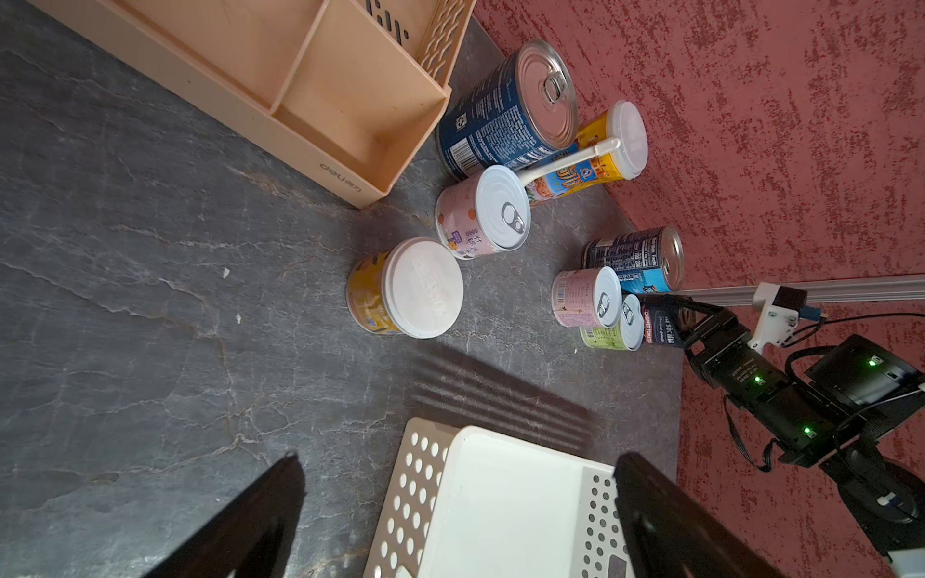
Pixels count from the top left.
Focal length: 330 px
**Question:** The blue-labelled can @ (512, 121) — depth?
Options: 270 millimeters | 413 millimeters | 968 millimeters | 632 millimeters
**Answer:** 270 millimeters

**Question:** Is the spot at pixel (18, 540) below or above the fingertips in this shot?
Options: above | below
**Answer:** below

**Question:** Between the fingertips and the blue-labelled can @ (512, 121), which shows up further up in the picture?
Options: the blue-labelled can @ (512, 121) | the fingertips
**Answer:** the blue-labelled can @ (512, 121)

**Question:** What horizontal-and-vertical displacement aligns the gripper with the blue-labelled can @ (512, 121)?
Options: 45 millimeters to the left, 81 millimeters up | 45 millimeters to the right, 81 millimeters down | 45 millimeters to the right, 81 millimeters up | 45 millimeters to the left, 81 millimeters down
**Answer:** 45 millimeters to the right, 81 millimeters up

